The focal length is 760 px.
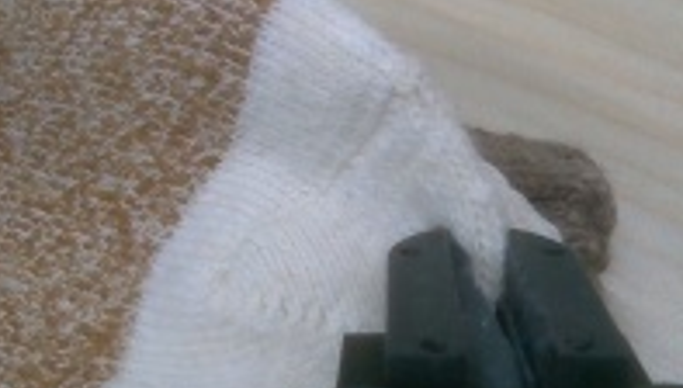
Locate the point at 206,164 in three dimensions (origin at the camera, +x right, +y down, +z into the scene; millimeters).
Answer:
(-19, -4, 112)

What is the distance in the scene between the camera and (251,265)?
10.6cm

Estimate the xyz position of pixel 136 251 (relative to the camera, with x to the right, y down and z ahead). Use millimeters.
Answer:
(-30, 9, 114)

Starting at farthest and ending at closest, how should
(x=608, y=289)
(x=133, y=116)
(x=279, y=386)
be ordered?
1. (x=608, y=289)
2. (x=133, y=116)
3. (x=279, y=386)

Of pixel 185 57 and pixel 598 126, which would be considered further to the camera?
pixel 598 126

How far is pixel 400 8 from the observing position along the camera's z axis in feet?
0.625

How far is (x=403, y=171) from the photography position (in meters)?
0.103

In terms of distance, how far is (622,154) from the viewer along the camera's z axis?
0.510 ft

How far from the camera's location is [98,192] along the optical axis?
0.402ft

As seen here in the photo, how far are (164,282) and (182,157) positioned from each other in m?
0.019

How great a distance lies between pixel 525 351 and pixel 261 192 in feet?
0.150

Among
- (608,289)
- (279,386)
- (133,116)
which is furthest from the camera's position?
(608,289)

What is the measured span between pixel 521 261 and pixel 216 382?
44mm

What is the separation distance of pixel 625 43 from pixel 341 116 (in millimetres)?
92

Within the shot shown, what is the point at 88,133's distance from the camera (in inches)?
5.03

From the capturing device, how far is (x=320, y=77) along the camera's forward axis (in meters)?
0.102

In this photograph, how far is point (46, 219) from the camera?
0.127 meters

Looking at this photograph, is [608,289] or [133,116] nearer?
[133,116]

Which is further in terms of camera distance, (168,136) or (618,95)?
(618,95)

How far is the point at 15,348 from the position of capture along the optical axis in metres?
0.121

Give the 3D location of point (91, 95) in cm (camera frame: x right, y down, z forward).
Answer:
(-4.1, -1.6, 12.9)

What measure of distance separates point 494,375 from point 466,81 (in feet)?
0.347

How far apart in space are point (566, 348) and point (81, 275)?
77mm
